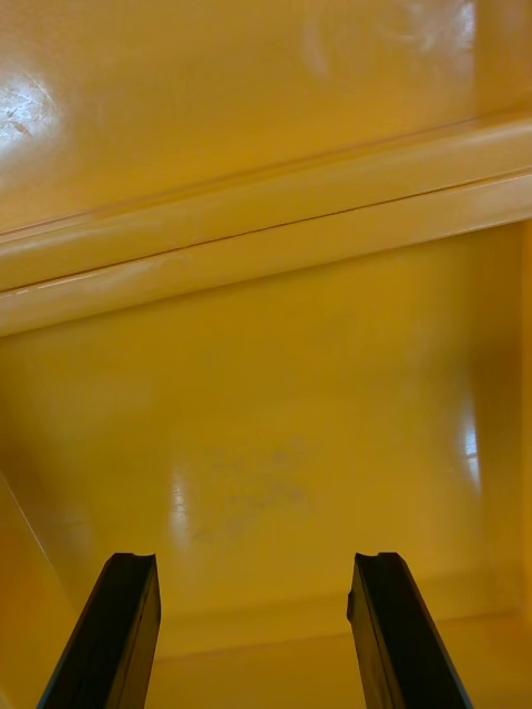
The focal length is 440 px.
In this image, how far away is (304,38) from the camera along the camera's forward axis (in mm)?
180

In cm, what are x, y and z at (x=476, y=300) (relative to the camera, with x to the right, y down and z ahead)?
(11.1, -2.7, 22.0)

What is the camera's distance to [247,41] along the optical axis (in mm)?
181

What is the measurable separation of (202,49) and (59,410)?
19.2cm

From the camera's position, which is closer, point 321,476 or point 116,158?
point 116,158

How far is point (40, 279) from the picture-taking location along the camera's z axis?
15.4 cm

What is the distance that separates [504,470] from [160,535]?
0.213 m

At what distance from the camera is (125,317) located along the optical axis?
22.4 cm

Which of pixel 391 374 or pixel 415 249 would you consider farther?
pixel 391 374

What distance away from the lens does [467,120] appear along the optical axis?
191 mm

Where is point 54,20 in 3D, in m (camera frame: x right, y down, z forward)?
(-0.083, -0.138, 0.178)

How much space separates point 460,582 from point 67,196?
1.077 ft

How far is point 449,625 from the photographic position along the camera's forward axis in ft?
0.974

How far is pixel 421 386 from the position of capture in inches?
9.32

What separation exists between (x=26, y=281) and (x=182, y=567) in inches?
8.39

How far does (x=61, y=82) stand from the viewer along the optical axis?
0.611 ft

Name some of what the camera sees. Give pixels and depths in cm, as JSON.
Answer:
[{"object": "bare yellow bin", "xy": [267, 444], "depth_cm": 25.0}]

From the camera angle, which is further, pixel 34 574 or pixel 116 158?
pixel 34 574
